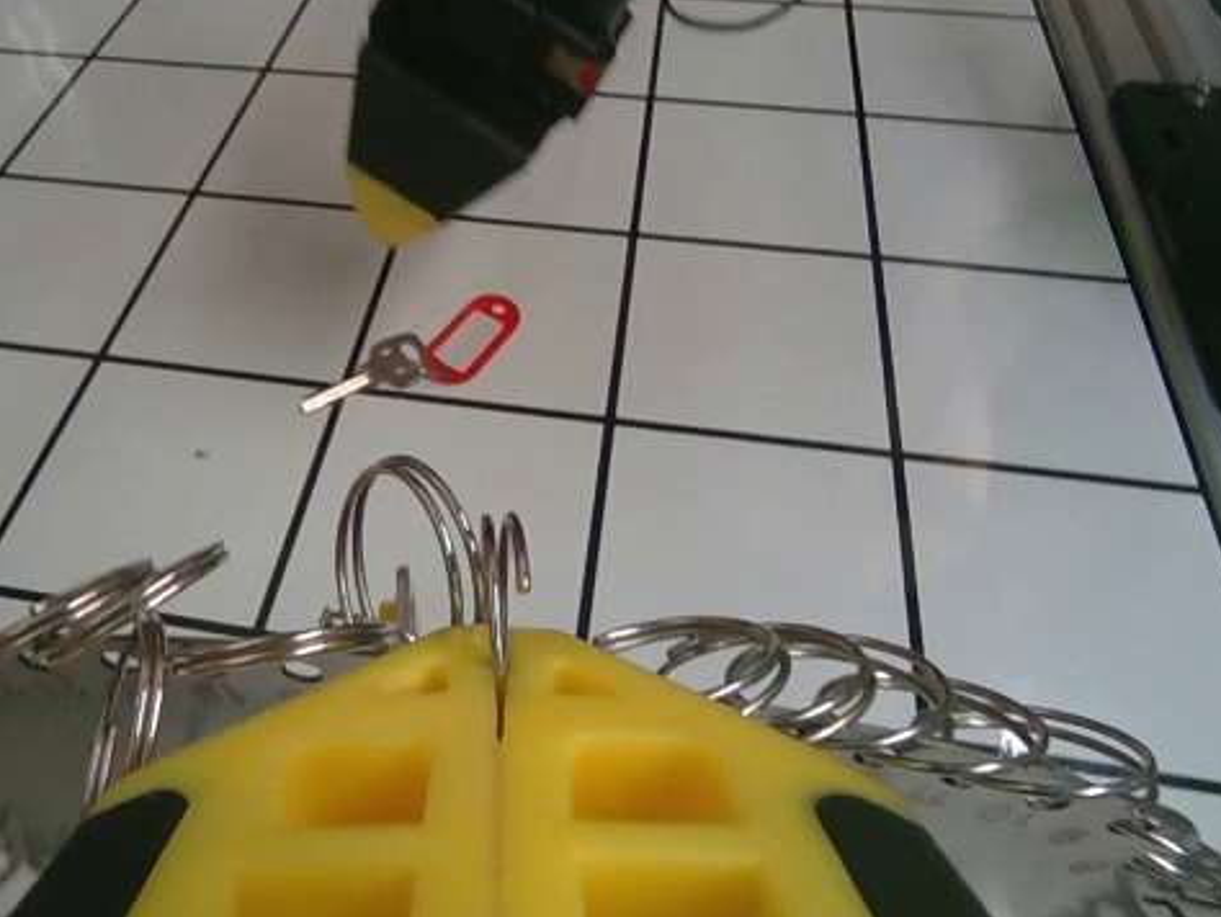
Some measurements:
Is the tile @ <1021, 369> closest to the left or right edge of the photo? right
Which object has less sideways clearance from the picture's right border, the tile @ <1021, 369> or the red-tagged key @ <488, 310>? the tile
